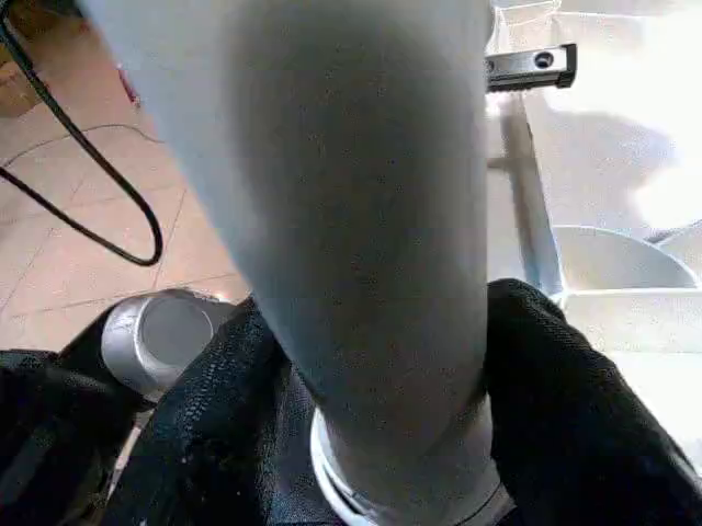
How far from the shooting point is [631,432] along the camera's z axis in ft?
0.20

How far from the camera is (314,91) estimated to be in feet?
0.15

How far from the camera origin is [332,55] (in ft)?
0.14

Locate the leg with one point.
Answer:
[362,219]

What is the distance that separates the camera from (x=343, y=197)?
0.05 m
